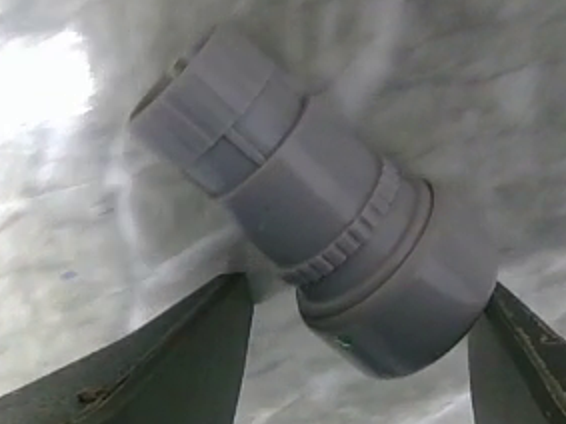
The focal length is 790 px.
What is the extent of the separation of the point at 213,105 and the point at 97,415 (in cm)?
4.9

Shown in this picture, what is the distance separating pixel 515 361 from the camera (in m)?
0.097

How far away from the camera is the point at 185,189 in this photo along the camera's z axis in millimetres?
142

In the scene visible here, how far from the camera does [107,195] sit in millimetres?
142

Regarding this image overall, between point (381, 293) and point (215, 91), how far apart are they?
0.129 feet

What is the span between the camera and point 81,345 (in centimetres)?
16.0

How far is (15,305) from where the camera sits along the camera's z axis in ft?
0.506

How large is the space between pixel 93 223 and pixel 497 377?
7.7cm

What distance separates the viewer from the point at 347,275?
0.400 ft

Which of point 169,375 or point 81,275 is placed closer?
point 169,375

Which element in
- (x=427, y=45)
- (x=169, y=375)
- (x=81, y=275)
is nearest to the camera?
(x=169, y=375)

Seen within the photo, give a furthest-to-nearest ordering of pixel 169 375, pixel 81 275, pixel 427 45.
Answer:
pixel 81 275 > pixel 427 45 > pixel 169 375

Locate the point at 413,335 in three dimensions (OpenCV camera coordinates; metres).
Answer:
(0.021, 0.020, 0.125)

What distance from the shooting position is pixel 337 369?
168 mm

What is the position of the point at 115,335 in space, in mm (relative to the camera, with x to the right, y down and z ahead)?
(-32, 24, 159)

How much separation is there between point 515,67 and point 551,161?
0.070 feet

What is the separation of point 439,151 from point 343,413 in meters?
0.068

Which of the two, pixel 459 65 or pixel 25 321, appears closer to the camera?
pixel 459 65

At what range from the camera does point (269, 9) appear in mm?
124

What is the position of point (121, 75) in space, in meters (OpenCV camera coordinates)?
(-0.026, -0.022, 0.130)

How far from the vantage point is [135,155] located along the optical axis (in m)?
0.138

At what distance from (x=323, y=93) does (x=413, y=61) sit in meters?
0.016
